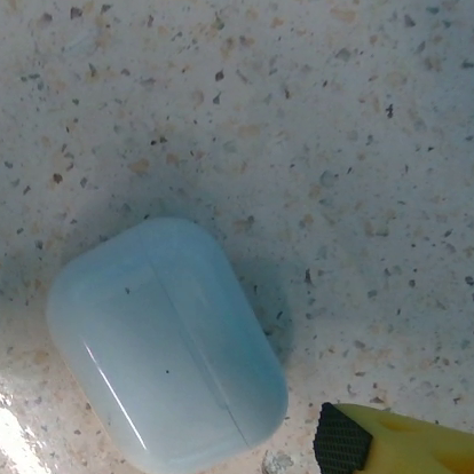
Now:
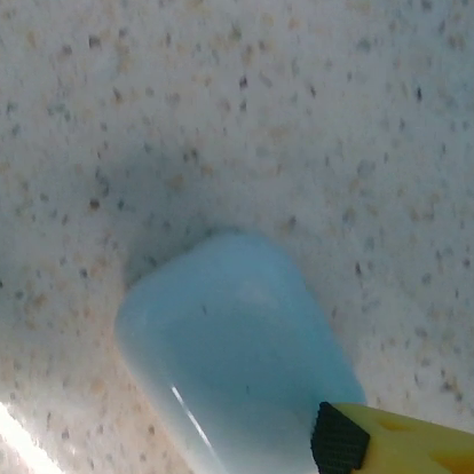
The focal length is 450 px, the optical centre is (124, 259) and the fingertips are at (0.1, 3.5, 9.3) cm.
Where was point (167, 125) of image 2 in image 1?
[139, 108]
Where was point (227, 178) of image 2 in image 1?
[192, 169]
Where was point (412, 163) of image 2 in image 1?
[374, 178]
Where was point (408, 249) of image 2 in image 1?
[358, 262]
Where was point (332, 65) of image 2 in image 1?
[310, 70]
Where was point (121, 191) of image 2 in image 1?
[86, 169]
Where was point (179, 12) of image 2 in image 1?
out of view
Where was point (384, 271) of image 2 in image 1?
[332, 282]
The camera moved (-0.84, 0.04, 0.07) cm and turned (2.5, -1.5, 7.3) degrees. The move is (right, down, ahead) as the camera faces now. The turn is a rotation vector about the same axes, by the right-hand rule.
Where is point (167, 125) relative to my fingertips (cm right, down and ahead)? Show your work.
Same point in image 1: (139, 108)
Lens distortion: small
With the camera's turn undone = (139, 108) rotated by (-2.5, 1.5, -7.3) degrees = (133, 128)
Shift in x = 133 - 167 = -34 px
Pixels from centre = 133 - 124 = 9 px
Depth = (focal length · move right - pixels from centre · move ahead) / shift = (450 · (-0.84) - 9 · 0.07) / (-34) = (-378 - 0.63) / (-34) = -378.63 / (-34) = 11.1 cm
Right of the camera = (x - centre x) · depth / focal length = (167 - 124) · 11.1 / 450 = 1.1 cm
Down from the camera = (y - centre y) · depth / focal length = (125 - 259) · 11.1 / 450 = -3.3 cm
From the fingertips = (right, down, depth) - fingertips = (1.1, -3.3, 11.1) - (0.1, 3.5, 9.3) = (1.0, -6.8, 1.8) cm
Between the fingers? no
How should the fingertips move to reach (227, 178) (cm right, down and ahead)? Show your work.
Same point in image 1: (192, 169)
Lens distortion: small
With the camera's turn undone = (192, 169) rotated by (-2.5, 1.5, -7.3) degrees = (193, 180)
Shift in x = 193 - 227 = -34 px
Pixels from centre = 193 - 124 = 69 px
Depth = (focal length · move right - pixels from centre · move ahead) / shift = (450 · (-0.84) - 69 · 0.07) / (-34) = (-378 - 4.83) / (-34) = -382.83 / (-34) = 11.3 cm
Right of the camera = (x - centre x) · depth / focal length = (227 - 124) · 11.3 / 450 = 2.6 cm
Down from the camera = (y - centre y) · depth / focal length = (178 - 259) · 11.3 / 450 = -2.0 cm
From the fingertips = (right, down, depth) - fingertips = (2.6, -2.0, 11.3) - (0.1, 3.5, 9.3) = (2.5, -5.5, 2.0) cm
Between the fingers? no
